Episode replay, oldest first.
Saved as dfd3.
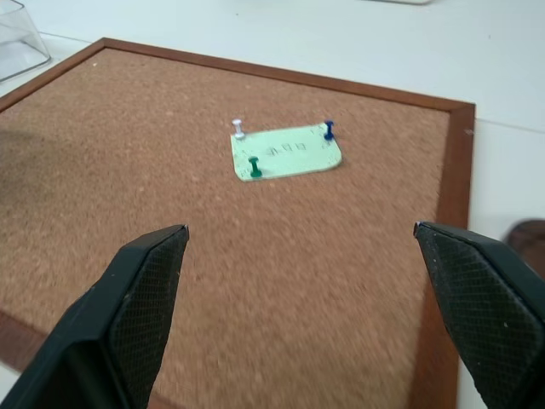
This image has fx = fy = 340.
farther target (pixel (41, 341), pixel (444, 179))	pixel (444, 179)
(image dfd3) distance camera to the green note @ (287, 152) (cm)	23.8
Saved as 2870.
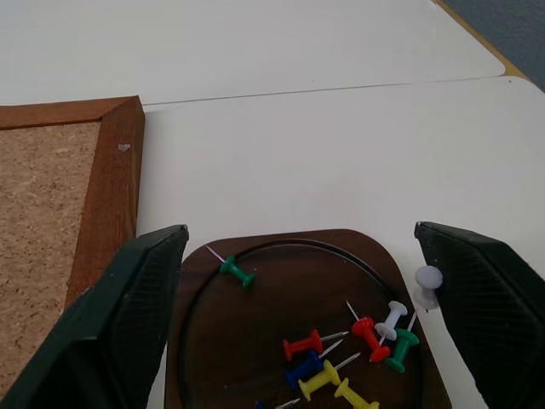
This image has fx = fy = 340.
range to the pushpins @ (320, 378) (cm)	12.9
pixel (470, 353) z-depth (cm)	7.3
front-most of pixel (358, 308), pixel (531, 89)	pixel (358, 308)
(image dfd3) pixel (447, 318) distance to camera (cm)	8.3
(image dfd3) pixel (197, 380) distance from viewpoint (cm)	14.4
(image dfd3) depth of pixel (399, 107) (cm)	27.2
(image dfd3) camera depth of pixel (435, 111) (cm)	26.8
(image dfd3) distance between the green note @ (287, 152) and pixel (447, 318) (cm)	17.1
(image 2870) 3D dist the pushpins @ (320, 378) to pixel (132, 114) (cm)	17.0
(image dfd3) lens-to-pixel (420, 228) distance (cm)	9.6
